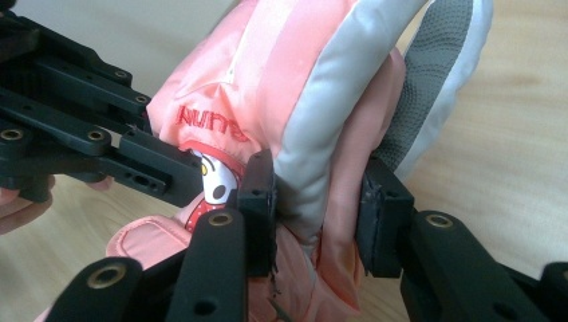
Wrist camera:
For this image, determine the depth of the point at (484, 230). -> 154 mm.
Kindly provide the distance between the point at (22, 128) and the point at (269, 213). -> 90 mm.
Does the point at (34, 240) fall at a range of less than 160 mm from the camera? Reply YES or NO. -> NO.
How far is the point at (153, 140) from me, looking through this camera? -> 95 mm.
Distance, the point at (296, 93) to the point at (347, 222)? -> 42 mm.
